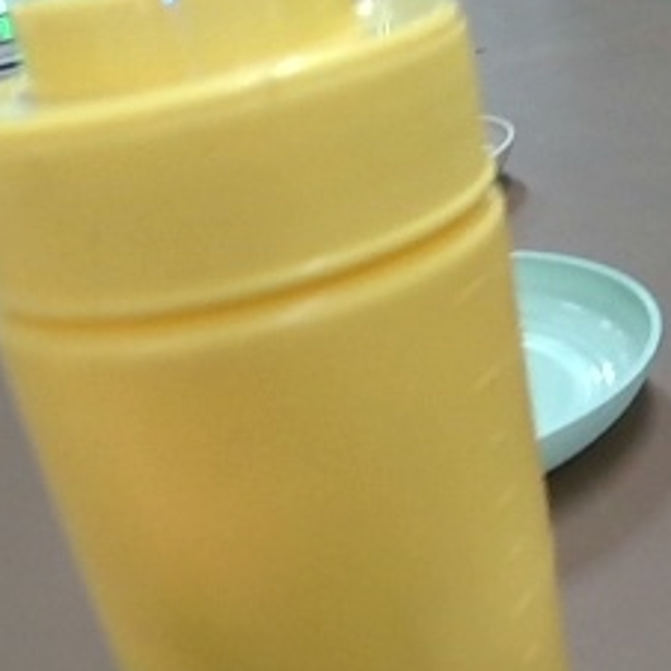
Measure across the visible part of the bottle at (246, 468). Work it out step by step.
Real size ≈ 5.7 cm
Edge pixels: (57, 507), (531, 410)
Apparent size = √((531 - 57)² + (507 - 410)²) = 484 px
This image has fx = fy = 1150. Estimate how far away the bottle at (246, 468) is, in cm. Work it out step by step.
Distance = focal length × real size / apparent size = 1150 × 5.7 / 484 = 13.5 cm
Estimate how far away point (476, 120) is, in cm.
12.5
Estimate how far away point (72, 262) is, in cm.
11.2
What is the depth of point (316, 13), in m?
0.114
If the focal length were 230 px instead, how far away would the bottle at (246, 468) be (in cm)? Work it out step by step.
Distance = focal length × real size / apparent size = 230 × 5.7 / 484 = 2.7 cm
